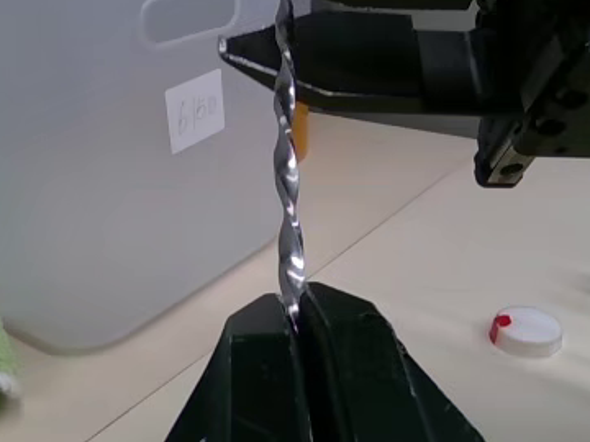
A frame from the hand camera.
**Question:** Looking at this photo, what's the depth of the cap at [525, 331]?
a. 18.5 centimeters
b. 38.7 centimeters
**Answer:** b.

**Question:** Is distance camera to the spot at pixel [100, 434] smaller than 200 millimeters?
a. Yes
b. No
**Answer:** b.

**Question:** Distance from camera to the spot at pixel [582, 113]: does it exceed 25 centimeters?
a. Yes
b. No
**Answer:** b.

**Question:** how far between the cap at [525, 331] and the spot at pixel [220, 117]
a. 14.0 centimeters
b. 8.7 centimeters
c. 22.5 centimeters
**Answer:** c.

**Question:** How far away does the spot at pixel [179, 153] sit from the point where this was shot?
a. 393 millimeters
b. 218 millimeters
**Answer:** a.

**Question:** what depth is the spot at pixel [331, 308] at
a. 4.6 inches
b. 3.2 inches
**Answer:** b.

